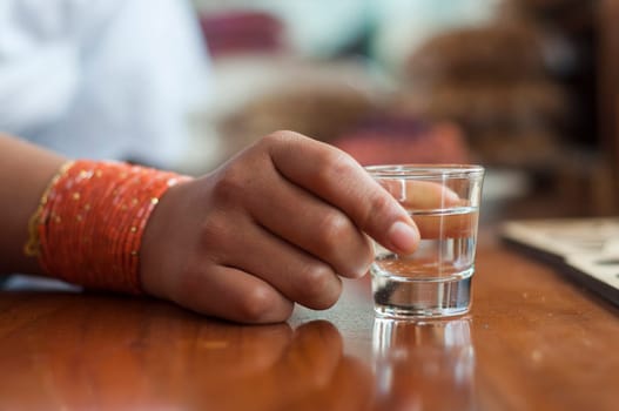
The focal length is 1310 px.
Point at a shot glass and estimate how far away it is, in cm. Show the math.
Location: (437, 244)
Opposite edges: (417, 317), (442, 164)
Size in the image = √((442 − 417)² + (317 − 164)²) = 155 px
Physical size ≈ 6.0 cm
Distance from the camera = focal length × physical size ÷ size in the image = 1310 × 6.0 ÷ 155 = 50.7 cm
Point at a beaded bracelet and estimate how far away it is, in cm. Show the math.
Location: (96, 222)
Opposite edges: (51, 275), (145, 167)
Size in the image = √((145 − 51)² + (275 − 167)²) = 143 px
Physical size ≈ 6.2 cm
Distance from the camera = focal length × physical size ÷ size in the image = 1310 × 6.2 ÷ 143 = 56.8 cm
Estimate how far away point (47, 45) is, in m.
0.812
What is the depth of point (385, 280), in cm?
51.4
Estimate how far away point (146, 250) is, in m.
0.550
